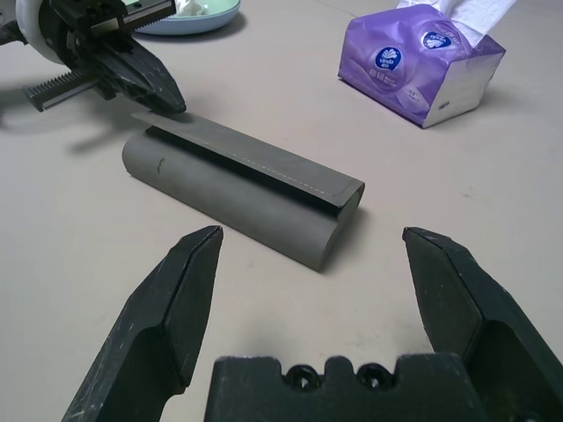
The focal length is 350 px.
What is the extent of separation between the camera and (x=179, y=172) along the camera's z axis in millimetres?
219

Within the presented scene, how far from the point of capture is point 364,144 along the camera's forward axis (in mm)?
293

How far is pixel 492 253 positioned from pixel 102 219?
241 millimetres

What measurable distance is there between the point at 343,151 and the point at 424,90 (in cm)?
9.6

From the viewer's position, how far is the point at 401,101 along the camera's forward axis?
323 mm

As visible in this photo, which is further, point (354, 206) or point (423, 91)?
point (423, 91)

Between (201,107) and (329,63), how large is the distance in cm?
18.3

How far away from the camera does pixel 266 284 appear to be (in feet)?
0.611

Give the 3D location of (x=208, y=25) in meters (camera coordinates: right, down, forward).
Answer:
(-0.086, -0.233, 0.434)

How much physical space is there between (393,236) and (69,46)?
251mm

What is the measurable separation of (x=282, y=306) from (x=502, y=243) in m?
0.151

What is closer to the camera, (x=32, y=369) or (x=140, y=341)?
(x=140, y=341)

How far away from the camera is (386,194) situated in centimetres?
24.8

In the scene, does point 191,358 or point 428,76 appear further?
point 428,76

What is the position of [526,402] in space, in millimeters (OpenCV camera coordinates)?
(48, 37, 67)

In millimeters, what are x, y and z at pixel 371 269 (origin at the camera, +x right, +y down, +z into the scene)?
(54, 34, 199)

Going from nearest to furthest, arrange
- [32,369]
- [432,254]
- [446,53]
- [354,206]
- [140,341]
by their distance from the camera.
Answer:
[140,341], [432,254], [32,369], [354,206], [446,53]

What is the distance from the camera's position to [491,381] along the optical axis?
7.6 centimetres

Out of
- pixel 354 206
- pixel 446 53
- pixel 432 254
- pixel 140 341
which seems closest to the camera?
pixel 140 341

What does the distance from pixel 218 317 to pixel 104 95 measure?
194 mm

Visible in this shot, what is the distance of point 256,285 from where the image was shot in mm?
185

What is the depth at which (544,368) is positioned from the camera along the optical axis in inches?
2.53

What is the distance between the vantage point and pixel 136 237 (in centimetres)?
20.1
